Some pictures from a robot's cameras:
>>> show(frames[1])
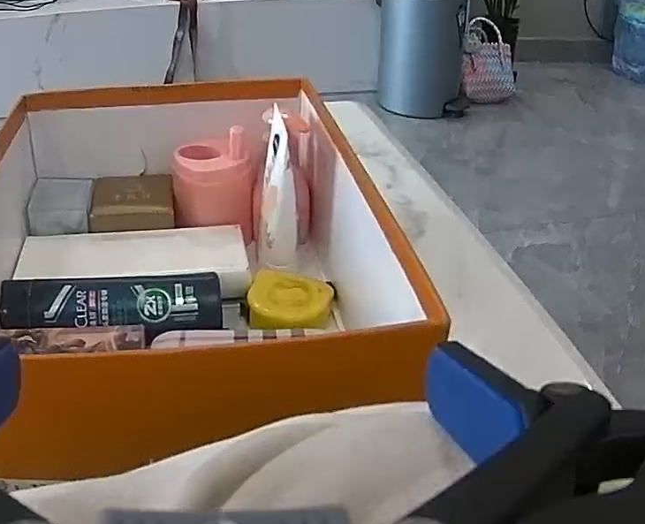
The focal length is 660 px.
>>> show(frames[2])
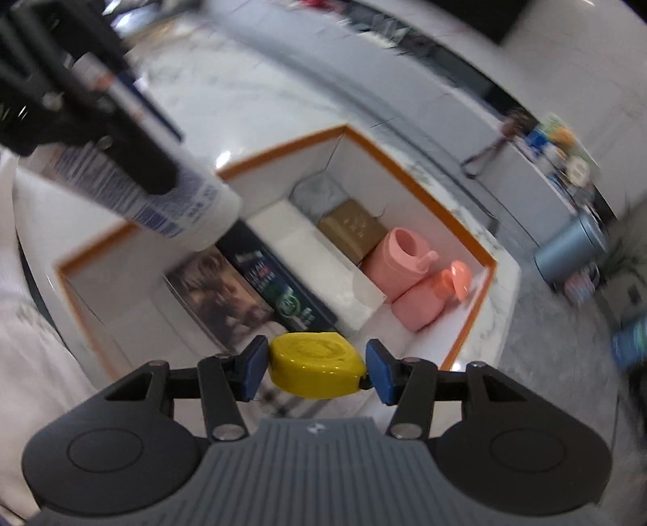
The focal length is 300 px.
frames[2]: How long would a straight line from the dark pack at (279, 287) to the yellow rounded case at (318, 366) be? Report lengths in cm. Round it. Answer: 14 cm
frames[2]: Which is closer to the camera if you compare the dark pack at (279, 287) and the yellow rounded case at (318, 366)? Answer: The yellow rounded case
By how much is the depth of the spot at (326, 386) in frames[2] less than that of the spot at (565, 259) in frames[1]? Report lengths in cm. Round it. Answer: 107 cm
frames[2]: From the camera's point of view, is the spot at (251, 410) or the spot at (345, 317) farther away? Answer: The spot at (345, 317)
